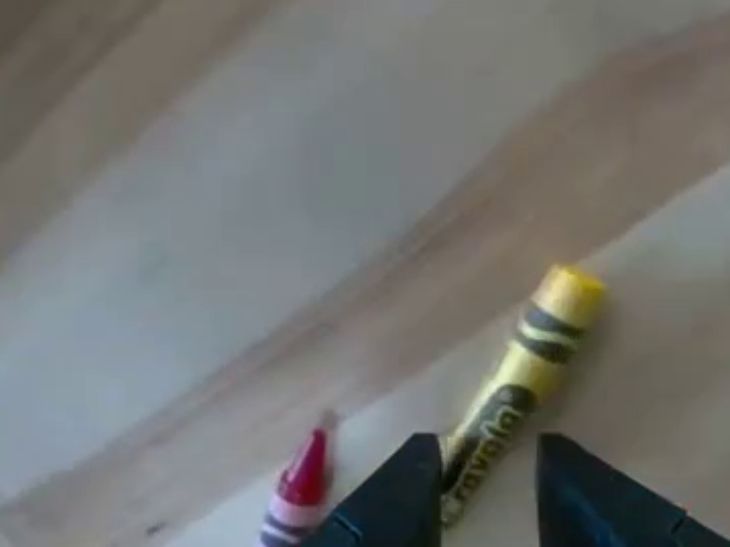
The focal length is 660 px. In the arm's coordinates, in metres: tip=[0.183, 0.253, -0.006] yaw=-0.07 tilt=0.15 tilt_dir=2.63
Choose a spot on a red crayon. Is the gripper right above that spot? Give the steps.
Red crayon: pixel (293, 493)
Where the gripper would land: (496, 464)
Error right in the picture: about -0.037 m
Error up in the picture: about -0.008 m
Picture right, in the arm's axes = (cos(yaw), sin(yaw)) = (cos(-0.07), sin(-0.07)) = (0.998, -0.070)
Picture up, in the arm's axes = (-sin(yaw), cos(yaw)) = (0.070, 0.998)
Move = error right * picture right + error up * picture up = -0.037 * (0.998, -0.070) + (-0.008) * (0.070, 0.998) = (-0.037, -0.005) m
Target = tip + move = (0.183, 0.253) + (-0.037, -0.005) = (0.146, 0.248) m
Length of the move = sqrt((-0.037)^2 + (-0.005)^2) = 0.037 m
Lined up (within 0.02 m)? 0.037 >= 0.02, so no
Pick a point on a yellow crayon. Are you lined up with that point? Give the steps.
Yellow crayon: pixel (531, 358)
Where the gripper would land: (496, 464)
Error right in the picture: about 0.005 m
Error up in the picture: about 0.019 m
Picture right, in the arm's axes = (cos(yaw), sin(yaw)) = (cos(-0.07), sin(-0.07)) = (0.998, -0.070)
Picture up, in the arm's axes = (-sin(yaw), cos(yaw)) = (0.070, 0.998)
Move = error right * picture right + error up * picture up = 0.005 * (0.998, -0.070) + 0.019 * (0.070, 0.998) = (0.006, 0.019) m
Target = tip + move = (0.183, 0.253) + (0.006, 0.019) = (0.189, 0.272) m
Length of the move = sqrt(0.006^2 + 0.019^2) = 0.01992 m
Lined up (within 0.02 m)? 0.01992 < 0.02, so yes
